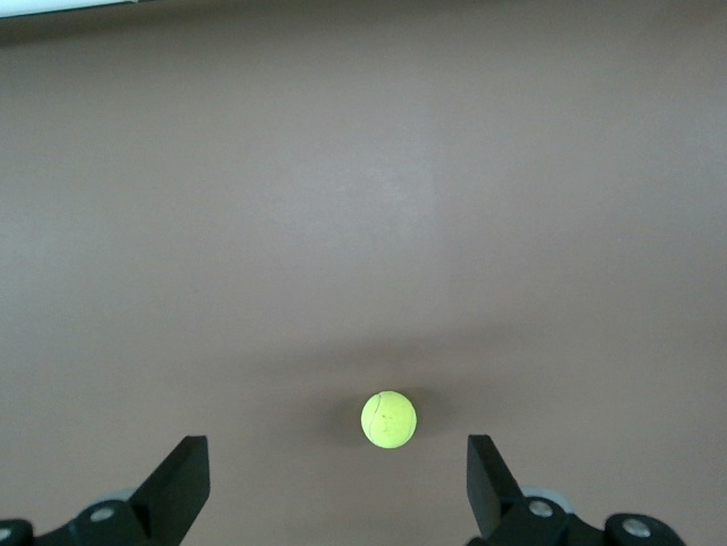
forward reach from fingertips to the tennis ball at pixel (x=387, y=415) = 12.9 in
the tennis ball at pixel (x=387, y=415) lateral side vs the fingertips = right
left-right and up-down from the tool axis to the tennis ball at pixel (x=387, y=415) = right 1.3 in, down 4.9 in
